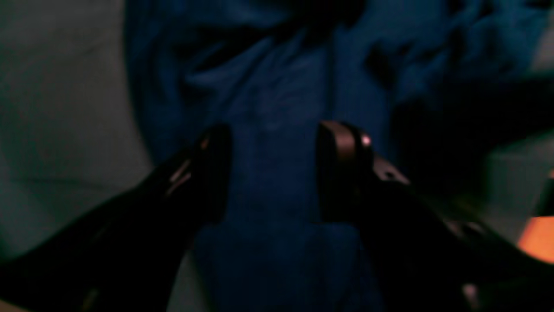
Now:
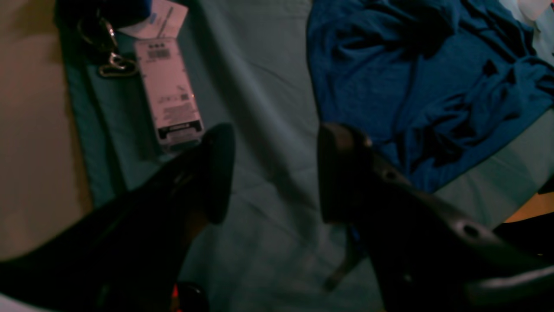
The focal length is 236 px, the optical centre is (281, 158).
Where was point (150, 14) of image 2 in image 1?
out of view
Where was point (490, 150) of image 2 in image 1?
[487, 145]
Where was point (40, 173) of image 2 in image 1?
out of view
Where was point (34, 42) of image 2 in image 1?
out of view
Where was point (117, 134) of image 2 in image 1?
out of view
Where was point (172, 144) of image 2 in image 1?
out of view
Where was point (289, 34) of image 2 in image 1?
[92, 87]
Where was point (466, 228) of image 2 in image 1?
on the gripper
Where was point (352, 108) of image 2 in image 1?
[239, 179]
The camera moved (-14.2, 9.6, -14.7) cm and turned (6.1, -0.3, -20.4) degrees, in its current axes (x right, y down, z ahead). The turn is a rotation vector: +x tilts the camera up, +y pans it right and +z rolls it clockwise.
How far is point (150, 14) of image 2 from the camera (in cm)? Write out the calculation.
Same point in image 1: out of view, so can't triangulate
Depth by eye ≈ 30.1 cm
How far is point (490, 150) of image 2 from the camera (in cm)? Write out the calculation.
Same point in image 1: (487, 145)
Lens distortion: small
Corrected for the turn = (487, 145) rotated by (-6.1, 0.3, 20.4) degrees = (480, 244)
Parallax in y = 244 − 150 = 94 px
Pixels from centre = 244 − 158 = 86 px
Depth = (focal length × move down − pixels from centre × move ahead) / parallax = (236 × 9.6 − 86 × (-14.7)) / 94 = (2265.6 − (-1264.2)) / 94 = 3529.8 / 94 = 37.6 cm
